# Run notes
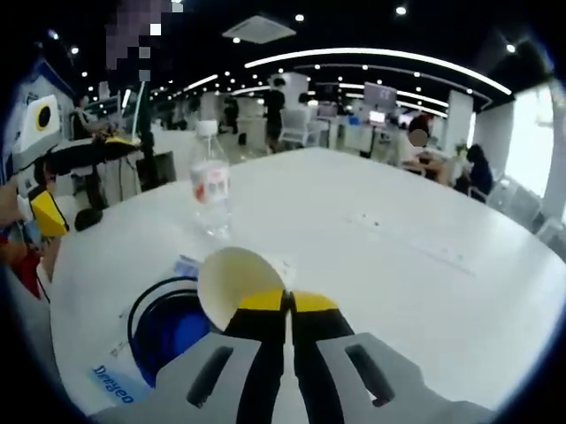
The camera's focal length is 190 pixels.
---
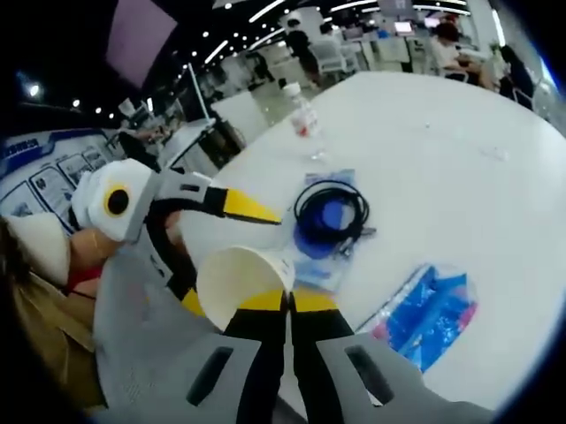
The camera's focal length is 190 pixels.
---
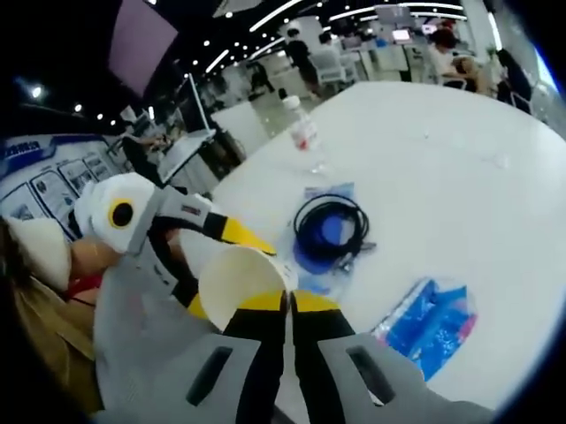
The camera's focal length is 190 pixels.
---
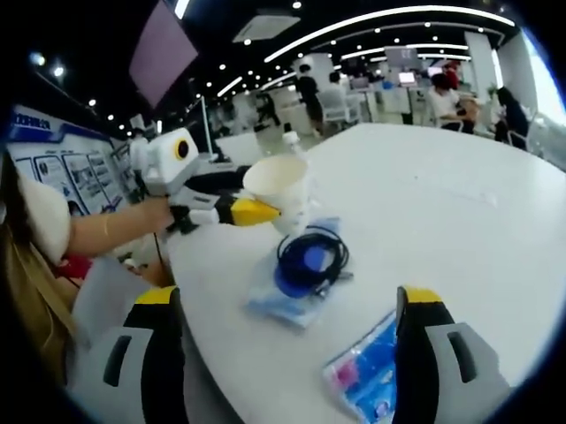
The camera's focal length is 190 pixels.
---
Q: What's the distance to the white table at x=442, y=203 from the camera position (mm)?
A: 296 millimeters
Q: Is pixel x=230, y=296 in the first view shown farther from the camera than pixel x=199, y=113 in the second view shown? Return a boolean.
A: false
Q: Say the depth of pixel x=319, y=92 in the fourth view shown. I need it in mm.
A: 2482 millimeters
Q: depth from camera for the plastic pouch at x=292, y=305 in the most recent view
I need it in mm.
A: 238 millimeters
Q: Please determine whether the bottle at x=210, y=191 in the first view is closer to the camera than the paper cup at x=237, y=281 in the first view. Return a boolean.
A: false
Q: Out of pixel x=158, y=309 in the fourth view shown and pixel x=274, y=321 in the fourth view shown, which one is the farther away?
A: pixel x=274, y=321 in the fourth view shown
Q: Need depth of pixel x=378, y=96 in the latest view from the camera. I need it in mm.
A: 3625 millimeters
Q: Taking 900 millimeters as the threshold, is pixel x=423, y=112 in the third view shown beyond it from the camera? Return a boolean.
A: false
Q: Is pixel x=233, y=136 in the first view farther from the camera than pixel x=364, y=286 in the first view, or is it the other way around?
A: pixel x=233, y=136 in the first view
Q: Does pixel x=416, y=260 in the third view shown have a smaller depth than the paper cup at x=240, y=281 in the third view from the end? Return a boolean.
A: false
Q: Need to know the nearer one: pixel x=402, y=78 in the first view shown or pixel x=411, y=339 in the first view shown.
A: pixel x=411, y=339 in the first view shown
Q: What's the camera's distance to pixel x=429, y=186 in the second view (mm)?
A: 245 millimeters
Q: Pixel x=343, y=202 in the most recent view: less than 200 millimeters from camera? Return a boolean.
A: false
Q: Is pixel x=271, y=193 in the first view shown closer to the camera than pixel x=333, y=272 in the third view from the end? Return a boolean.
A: false
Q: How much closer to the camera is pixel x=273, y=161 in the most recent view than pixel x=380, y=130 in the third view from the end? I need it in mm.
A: 176 millimeters
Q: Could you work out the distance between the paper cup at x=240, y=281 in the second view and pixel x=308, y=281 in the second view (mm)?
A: 113 millimeters
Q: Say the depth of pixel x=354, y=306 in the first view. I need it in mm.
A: 181 millimeters
